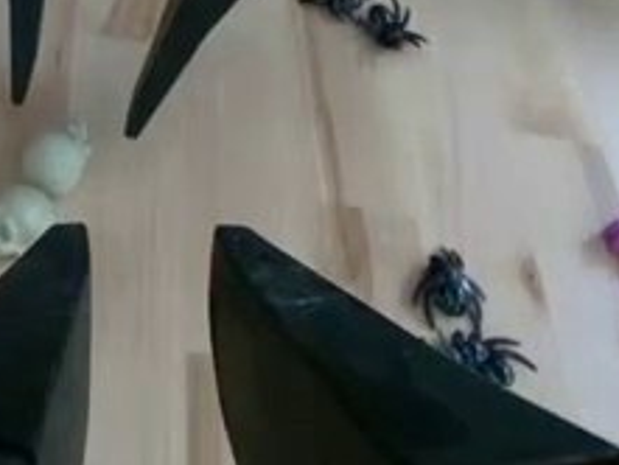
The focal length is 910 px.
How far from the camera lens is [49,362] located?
0.231 ft

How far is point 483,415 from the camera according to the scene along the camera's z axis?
0.234 feet

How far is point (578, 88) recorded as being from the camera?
422 mm

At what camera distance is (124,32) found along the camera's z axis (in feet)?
1.146

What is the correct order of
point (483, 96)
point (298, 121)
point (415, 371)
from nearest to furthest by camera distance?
point (415, 371)
point (298, 121)
point (483, 96)

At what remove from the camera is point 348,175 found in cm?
35.1

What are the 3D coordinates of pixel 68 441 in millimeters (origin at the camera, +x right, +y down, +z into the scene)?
(-20, 17, 74)

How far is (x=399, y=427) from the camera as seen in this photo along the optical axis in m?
0.069

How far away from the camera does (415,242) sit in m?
0.346

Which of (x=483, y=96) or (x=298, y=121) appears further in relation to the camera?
(x=483, y=96)

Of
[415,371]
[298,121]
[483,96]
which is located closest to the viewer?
[415,371]

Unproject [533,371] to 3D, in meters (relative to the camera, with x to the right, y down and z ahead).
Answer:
(0.070, 0.044, 0.335)

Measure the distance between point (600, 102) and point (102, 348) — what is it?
0.816 ft

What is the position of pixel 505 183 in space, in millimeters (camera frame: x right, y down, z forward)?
(72, -20, 376)

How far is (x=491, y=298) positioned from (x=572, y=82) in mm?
126

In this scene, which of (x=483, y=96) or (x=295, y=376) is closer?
(x=295, y=376)

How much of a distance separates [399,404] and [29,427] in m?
0.027

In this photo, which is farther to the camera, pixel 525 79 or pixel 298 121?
pixel 525 79

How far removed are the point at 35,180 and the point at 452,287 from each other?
5.80 inches

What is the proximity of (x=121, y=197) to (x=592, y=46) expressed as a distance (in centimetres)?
24.0

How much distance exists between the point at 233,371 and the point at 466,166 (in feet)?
0.936

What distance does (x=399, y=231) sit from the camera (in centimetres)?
34.6

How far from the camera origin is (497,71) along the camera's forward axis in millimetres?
410
